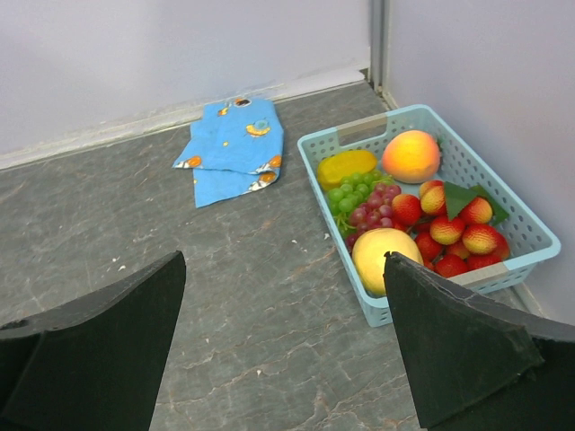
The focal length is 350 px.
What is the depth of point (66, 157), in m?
0.764
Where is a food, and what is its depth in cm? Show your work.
Pixel: (411, 156)
Edge pixels: (383, 157), (439, 157)
Apparent size = 439 − 383 = 56 px
Actual size ≈ 7.8 cm
Depth = focal length × actual size / apparent size = 350 × 7.8 / 56 = 48.8 cm
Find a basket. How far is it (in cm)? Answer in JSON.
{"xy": [534, 242], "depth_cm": 37.4}
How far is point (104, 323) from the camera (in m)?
0.084
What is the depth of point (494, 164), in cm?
45.2
